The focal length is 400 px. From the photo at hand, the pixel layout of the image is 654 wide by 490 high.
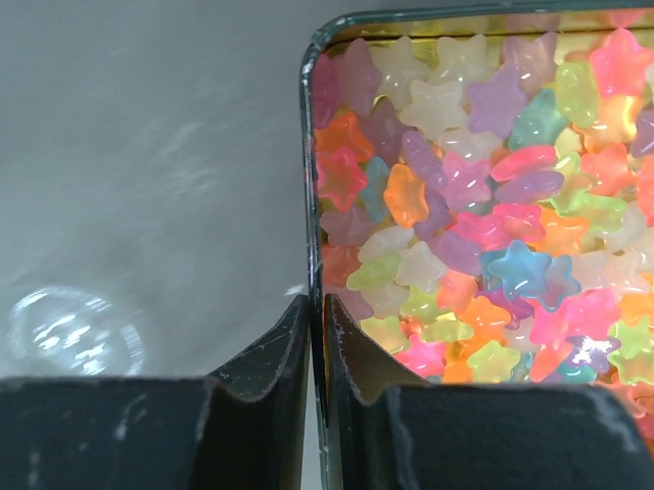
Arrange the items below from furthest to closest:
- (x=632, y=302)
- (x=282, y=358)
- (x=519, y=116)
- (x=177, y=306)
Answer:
(x=177, y=306), (x=632, y=302), (x=519, y=116), (x=282, y=358)

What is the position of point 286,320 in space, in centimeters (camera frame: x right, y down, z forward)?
(-1.1, 2.0, 11.3)

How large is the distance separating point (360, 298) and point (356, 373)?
2.65 inches

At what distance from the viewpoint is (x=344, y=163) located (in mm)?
128

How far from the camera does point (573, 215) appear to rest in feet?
0.443

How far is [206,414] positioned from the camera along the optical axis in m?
0.034

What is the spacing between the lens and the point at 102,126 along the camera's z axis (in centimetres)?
14.3

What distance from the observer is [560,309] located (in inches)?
5.76

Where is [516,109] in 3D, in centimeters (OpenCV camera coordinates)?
(5.9, -4.3, 12.4)

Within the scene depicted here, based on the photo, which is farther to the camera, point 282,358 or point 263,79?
point 263,79

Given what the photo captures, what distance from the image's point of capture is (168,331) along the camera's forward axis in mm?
178

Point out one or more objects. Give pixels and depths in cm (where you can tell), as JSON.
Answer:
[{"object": "dark-rimmed tin", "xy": [310, 154], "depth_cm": 12.7}, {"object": "clear cup", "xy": [72, 331]}]

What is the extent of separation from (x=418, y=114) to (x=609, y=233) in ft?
0.259

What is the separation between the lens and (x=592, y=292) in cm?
14.4

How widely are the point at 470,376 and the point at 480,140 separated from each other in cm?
9.0

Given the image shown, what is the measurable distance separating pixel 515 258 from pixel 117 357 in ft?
0.577

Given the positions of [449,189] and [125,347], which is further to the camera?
[125,347]

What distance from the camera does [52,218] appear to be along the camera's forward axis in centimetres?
15.7
